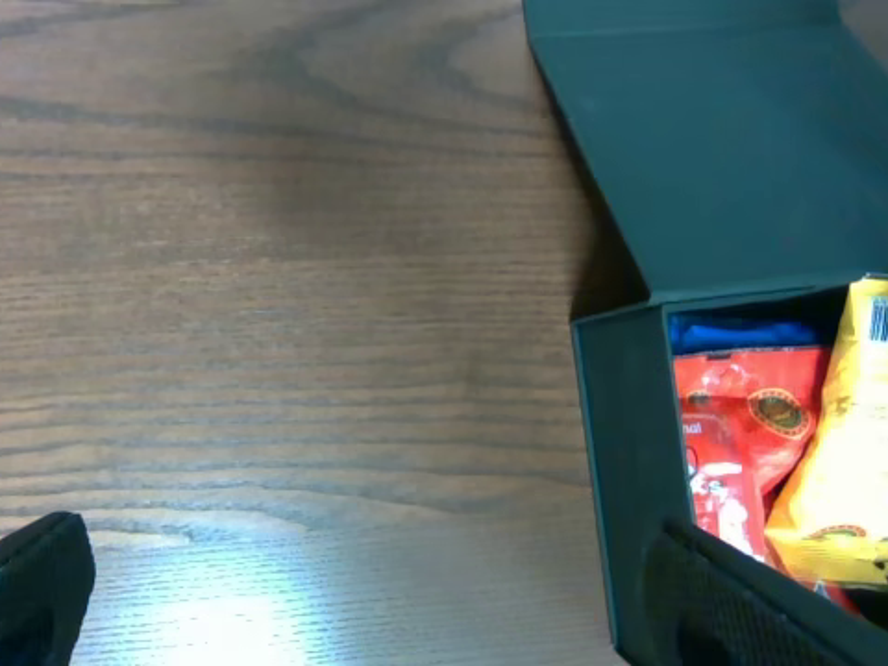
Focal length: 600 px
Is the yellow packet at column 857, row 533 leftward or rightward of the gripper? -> Right
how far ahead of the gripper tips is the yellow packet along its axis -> 14.4 cm
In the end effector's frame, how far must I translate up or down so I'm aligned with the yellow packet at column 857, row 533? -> 13.9 cm down
